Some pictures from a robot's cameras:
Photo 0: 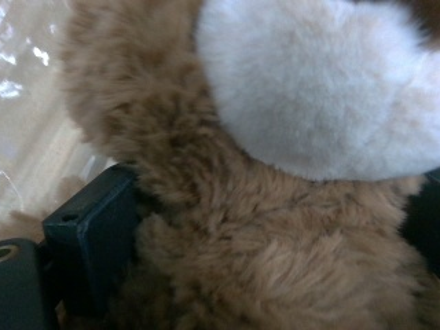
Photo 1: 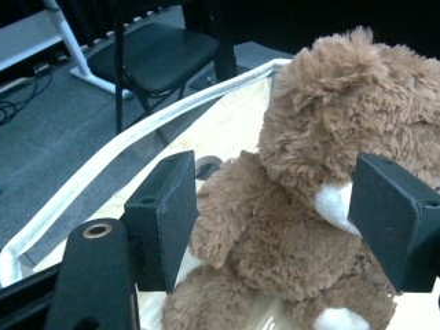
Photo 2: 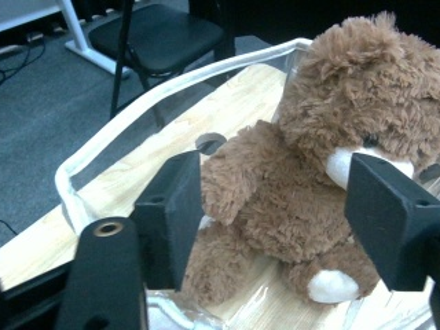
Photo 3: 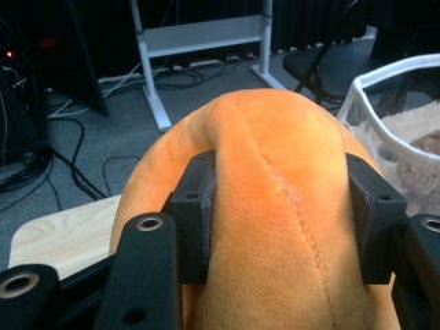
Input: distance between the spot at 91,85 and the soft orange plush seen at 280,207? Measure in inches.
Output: Approximately 58.6 inches.
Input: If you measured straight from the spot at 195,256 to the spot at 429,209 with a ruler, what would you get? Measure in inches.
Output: Approximately 12.0 inches.
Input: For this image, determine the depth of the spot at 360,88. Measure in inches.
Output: Approximately 8.4 inches.
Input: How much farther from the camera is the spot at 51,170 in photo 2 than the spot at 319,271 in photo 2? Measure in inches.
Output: Approximately 37.6 inches.
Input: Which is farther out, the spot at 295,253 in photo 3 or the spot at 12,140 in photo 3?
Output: The spot at 12,140 in photo 3.
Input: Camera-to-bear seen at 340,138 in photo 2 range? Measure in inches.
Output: Approximately 7.8 inches.
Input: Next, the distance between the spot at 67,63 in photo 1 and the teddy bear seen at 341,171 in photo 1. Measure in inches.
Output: Approximately 84.4 inches.
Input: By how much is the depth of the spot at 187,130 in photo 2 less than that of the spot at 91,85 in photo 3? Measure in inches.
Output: 35.5 inches.
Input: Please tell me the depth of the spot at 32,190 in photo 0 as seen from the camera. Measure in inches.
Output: Approximately 6.3 inches.
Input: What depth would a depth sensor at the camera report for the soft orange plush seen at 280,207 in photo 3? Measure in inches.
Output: Approximately 3.1 inches.
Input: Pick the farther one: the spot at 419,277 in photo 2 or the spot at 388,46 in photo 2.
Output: The spot at 388,46 in photo 2.
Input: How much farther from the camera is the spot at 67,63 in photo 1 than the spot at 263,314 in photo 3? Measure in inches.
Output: 74.0 inches.
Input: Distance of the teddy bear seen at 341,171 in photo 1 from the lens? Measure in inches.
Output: Approximately 6.6 inches.
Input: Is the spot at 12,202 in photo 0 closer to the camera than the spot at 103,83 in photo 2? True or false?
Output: True.
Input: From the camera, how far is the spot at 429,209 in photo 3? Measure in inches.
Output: Approximately 11.3 inches.
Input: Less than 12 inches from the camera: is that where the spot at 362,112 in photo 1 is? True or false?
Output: True.
